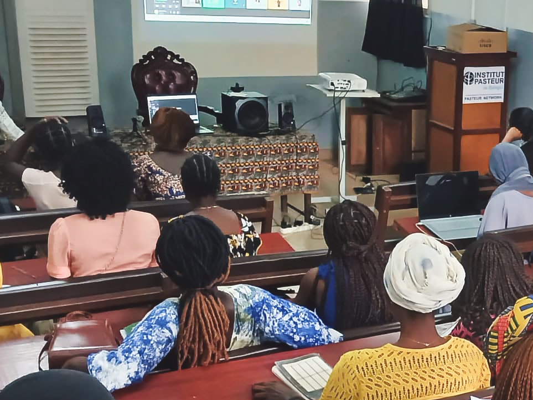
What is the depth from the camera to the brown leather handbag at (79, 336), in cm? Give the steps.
Edge pixels: (37, 360), (119, 331)
Actual span across the view: about 21.8 cm
Apparent span = sqrt((119 - 37)^2 + (360 - 331)^2) = 87 px
Focal length: about 920 px
Depth = focal length * actual span / apparent span = 920 * 21.8 / 87 = 230.5 cm
